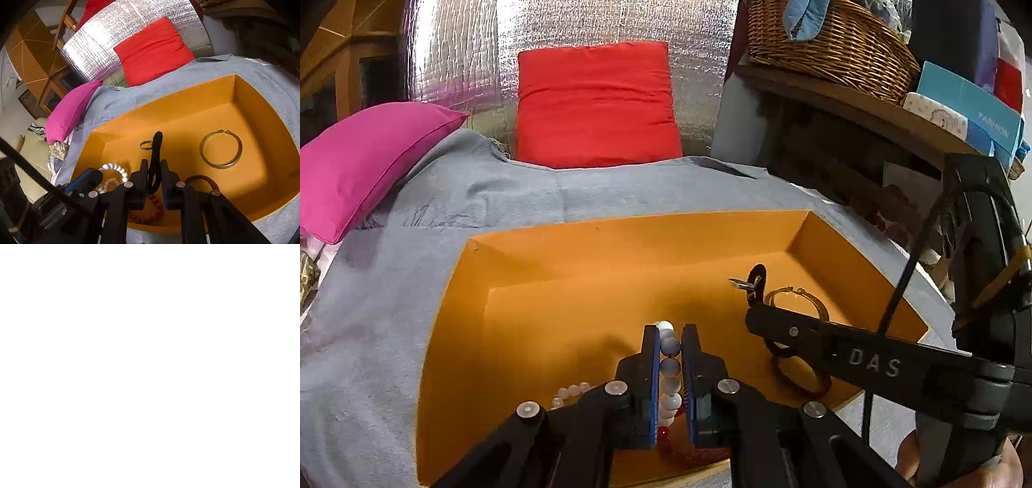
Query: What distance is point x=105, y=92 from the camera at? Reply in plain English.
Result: Around 50.5cm.
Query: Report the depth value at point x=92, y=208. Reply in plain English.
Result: Roughly 5.2cm.
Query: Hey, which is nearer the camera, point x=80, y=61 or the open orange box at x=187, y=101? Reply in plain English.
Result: The open orange box at x=187, y=101 is nearer.
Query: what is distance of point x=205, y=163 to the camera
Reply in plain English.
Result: About 14.6cm.
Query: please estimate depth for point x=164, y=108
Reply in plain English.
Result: It's 21.5cm away.
